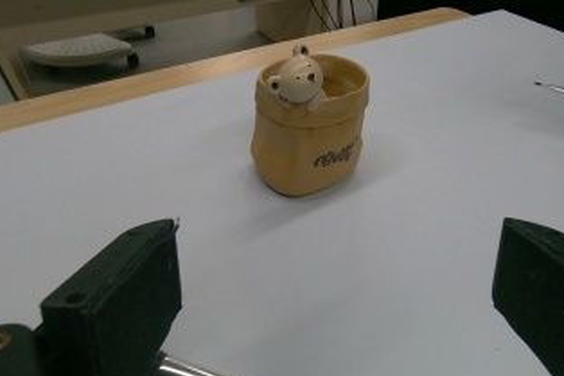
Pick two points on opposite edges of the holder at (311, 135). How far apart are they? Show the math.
Actual size ≈ 7.4 cm
Opposite edges: (256, 117), (362, 126)
Apparent size = √((362 − 256)² + (126 − 117)²) = 106 px
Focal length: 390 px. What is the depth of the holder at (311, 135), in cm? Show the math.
Distance = focal length × actual size / apparent size = 390 × 7.4 / 106 = 27.2 cm
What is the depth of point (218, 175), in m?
0.310
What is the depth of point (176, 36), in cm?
202.9
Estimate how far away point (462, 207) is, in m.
0.291
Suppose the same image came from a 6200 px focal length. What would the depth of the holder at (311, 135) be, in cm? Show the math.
Distance = focal length × actual size / apparent size = 6200 × 7.4 / 106 = 432.8 cm
